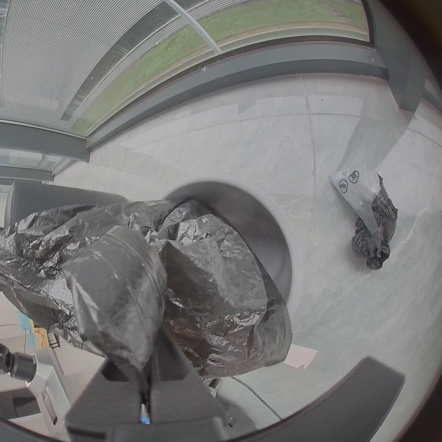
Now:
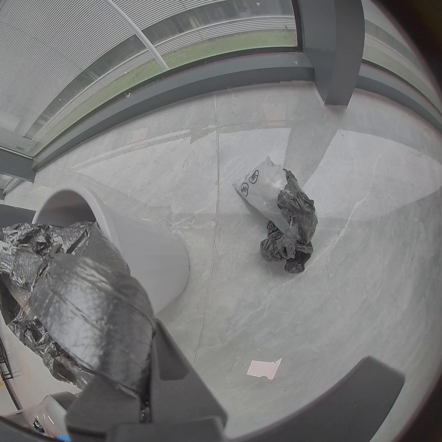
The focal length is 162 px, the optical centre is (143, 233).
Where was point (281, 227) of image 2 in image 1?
[369, 227]
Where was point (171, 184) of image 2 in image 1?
[265, 169]
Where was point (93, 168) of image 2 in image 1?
[166, 147]
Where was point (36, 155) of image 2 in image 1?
[89, 135]
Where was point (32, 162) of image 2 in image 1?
[85, 142]
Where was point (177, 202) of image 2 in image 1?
[273, 189]
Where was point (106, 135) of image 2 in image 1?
[178, 112]
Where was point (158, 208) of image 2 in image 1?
hidden
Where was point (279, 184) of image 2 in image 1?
[375, 189]
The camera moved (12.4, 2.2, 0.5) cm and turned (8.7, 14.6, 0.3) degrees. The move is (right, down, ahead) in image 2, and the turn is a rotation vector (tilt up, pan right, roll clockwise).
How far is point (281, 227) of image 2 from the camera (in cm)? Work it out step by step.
Same point in image 1: (369, 227)
Lens distortion: too large to triangulate
Depth by eye ~ 20.3 cm
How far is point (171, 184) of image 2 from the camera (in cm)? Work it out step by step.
Same point in image 1: (265, 169)
Lens distortion: too large to triangulate
Depth by eye ~ 37.2 cm
